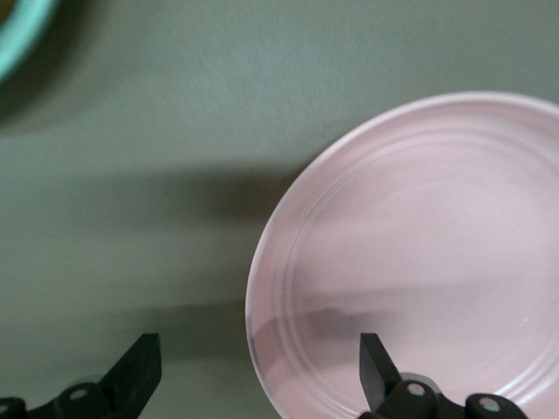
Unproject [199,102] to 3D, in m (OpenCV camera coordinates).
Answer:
(-0.038, -0.051, 0.157)

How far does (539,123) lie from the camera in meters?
0.147

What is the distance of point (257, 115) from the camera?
15.9 cm

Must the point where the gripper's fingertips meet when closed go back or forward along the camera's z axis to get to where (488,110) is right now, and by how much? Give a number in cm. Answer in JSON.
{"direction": "back", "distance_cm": 1.8}

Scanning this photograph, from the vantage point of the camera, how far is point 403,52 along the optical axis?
0.155 m

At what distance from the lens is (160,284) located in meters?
0.174

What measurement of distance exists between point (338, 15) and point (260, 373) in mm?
170

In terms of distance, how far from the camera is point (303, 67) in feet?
0.509

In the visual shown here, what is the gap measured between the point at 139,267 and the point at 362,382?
0.391ft

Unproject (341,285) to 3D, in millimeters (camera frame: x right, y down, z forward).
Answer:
(30, 37, 172)

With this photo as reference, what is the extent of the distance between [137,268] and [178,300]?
0.027 metres

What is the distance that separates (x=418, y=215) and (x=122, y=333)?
165mm

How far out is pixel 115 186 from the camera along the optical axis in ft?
0.535

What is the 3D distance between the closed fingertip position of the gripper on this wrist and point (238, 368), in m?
0.034

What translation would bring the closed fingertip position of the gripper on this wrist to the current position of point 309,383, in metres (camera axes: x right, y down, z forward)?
(0.024, 0.026, 0.010)

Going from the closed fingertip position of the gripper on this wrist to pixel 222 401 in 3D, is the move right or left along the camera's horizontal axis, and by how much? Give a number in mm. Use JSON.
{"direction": "left", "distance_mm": 23}

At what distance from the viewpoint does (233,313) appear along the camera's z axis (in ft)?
0.587

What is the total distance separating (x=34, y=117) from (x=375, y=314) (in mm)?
191

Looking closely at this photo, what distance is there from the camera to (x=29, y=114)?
0.155 meters

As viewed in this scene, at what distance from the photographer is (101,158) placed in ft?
0.526

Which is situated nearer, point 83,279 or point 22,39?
point 22,39

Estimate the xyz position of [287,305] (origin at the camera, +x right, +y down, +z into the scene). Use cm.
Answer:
(0.3, 4.8, 17.7)

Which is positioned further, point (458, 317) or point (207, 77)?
point (458, 317)

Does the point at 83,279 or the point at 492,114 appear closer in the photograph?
the point at 492,114

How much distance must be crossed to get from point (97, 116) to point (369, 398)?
0.170 metres
